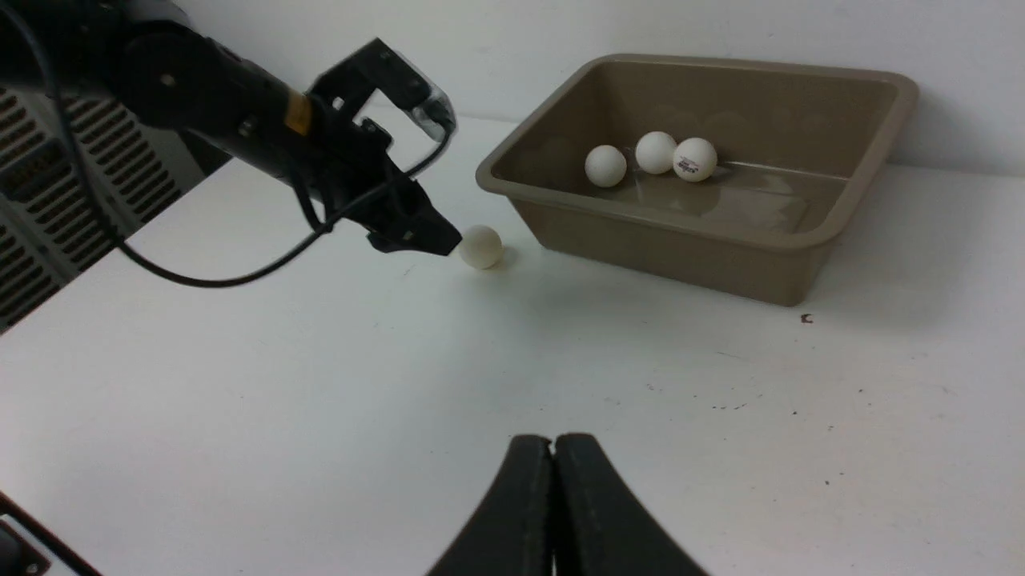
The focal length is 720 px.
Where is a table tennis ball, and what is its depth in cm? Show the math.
Pixel: (606, 161)
Edge pixels: (590, 152), (619, 181)
Size in pixels = sqrt((619 - 590)^2 + (181 - 152)^2) = 41 px
Actual size: about 4.0 cm
Distance from the camera = focal length * actual size / size in pixels = 720 * 4.0 / 41 = 70.2 cm
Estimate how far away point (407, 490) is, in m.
0.51
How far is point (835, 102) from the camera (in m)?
0.61
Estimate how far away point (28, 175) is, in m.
0.92
